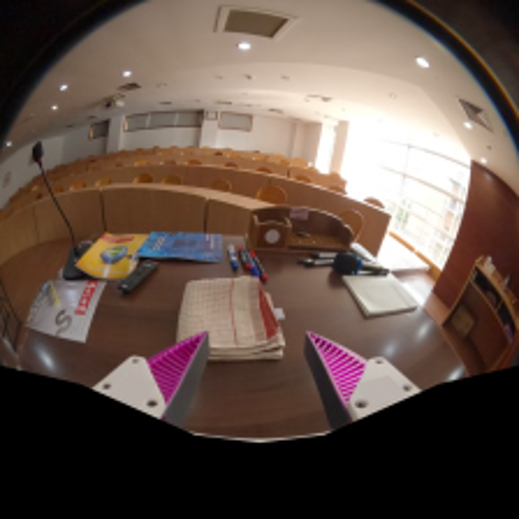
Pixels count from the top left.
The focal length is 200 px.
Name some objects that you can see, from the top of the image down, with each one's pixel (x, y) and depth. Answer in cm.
- wooden chair: [172, 179], 267.6 cm
- wooden chair: [223, 186], 250.9 cm
- wooden chair: [269, 193], 258.9 cm
- wooden chair: [355, 221], 214.0 cm
- wooden desk organizer: [272, 228], 66.8 cm
- blue book: [158, 244], 63.0 cm
- yellow book: [112, 256], 52.1 cm
- black microphone: [346, 262], 63.8 cm
- black remote control: [144, 269], 48.2 cm
- white notebook: [376, 295], 55.2 cm
- folded beige cloth: [237, 316], 39.3 cm

